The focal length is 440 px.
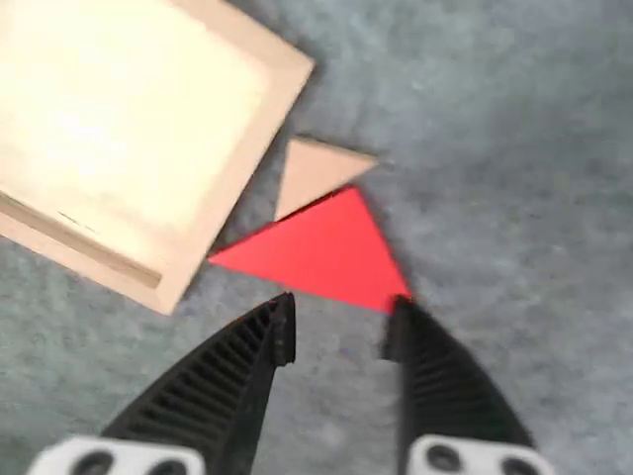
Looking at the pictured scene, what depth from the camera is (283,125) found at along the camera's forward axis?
17.5cm

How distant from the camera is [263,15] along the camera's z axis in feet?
0.53

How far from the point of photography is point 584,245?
194 millimetres

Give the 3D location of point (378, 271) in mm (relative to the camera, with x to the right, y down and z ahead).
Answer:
(22, 14, 189)

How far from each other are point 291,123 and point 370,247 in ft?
0.20

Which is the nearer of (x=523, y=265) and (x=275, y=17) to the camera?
(x=275, y=17)

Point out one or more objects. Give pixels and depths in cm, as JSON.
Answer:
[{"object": "tan triangle", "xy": [314, 168], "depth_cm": 17.4}, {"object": "red triangle", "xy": [318, 252], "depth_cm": 18.6}, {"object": "tray", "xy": [242, 178], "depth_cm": 17.4}]

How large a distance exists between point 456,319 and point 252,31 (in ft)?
0.49

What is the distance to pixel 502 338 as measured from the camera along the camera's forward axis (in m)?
0.21

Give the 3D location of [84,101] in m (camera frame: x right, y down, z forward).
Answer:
(-0.091, -0.051, 0.167)

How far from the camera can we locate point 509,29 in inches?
6.38

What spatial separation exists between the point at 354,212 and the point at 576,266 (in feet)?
0.34

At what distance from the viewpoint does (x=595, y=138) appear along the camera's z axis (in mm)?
177

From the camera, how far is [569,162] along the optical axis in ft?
0.59

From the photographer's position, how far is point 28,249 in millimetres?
193

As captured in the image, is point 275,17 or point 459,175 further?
point 459,175

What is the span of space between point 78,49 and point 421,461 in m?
0.17

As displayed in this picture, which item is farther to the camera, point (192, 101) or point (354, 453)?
point (354, 453)
